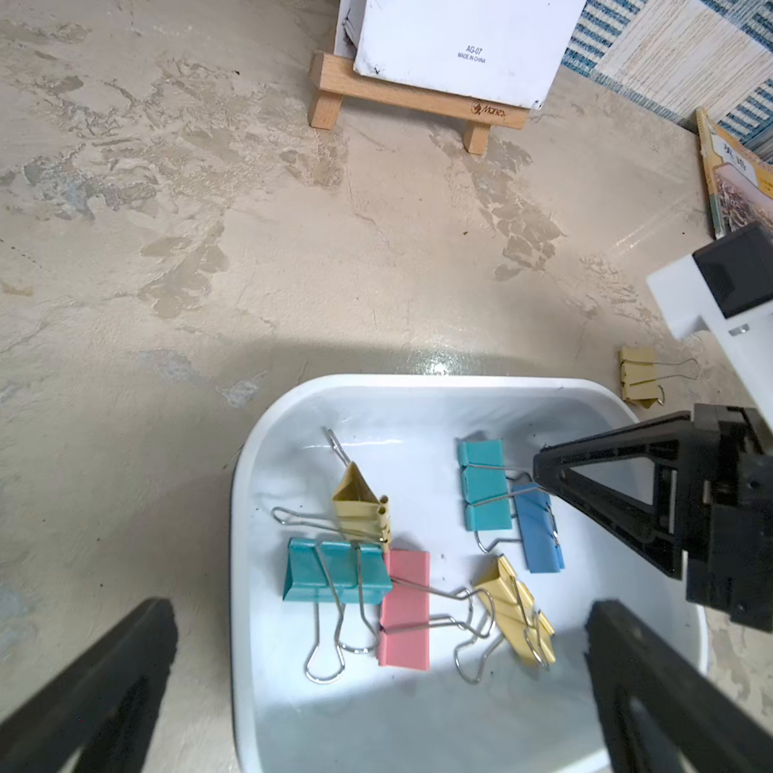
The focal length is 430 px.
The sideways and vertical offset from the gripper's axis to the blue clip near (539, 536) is 9.8 cm to the right and 12.0 cm down.
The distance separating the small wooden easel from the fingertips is 33.3 cm.
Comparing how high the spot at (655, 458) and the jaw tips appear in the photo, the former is higher.
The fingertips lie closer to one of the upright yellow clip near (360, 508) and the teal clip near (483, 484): the upright yellow clip.
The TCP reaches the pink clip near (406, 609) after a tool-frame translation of 1.1 cm to the right, 11.2 cm down and 8.4 cm forward.
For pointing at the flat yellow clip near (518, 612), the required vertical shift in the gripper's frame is down.
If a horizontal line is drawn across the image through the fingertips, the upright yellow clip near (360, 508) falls above it.
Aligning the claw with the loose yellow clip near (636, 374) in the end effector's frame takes 22.9 cm to the right and 8.8 cm down.
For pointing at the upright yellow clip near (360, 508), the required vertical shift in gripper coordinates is down.
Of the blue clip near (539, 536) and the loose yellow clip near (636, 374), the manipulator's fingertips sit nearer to the blue clip.
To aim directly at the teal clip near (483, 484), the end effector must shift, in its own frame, down.
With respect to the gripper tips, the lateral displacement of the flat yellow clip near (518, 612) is 7.4 cm to the right.
